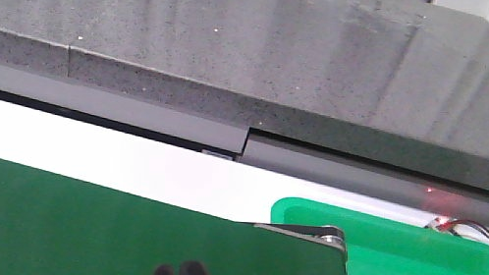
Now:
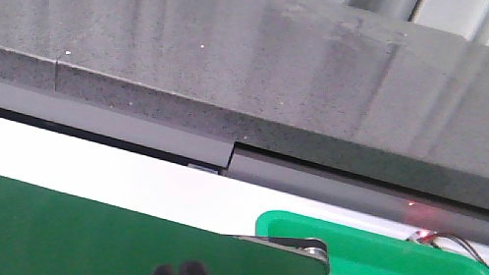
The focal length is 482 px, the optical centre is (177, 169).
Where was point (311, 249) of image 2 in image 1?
[328, 237]
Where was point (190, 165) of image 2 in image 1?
[204, 151]
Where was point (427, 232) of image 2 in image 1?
[447, 219]
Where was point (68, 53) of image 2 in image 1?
[80, 38]
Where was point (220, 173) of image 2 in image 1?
[235, 159]
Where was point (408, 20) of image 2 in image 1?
[428, 1]
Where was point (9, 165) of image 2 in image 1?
[22, 152]
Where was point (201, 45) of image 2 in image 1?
[215, 29]
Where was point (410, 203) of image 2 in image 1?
[429, 190]
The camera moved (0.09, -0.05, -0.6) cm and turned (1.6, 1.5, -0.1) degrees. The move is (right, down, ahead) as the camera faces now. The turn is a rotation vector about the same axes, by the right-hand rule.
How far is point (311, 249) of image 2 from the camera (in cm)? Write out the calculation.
In image 1: (328, 237)
Lens distortion: small
Without the rotation = (328, 237) rotated by (-1.6, -1.5, 0.1) degrees = (315, 250)
Disparity in x = 315 - 311 = 4 px, too small to triangulate
Depth by eye ~ 41.7 cm
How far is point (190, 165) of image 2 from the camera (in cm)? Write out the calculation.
In image 1: (204, 151)
Lens distortion: small
Without the rotation = (204, 151) rotated by (-1.6, -1.5, 0.1) degrees = (191, 165)
Disparity in x = 191 - 190 = 1 px, too small to triangulate
Depth by eye ~ 60.9 cm
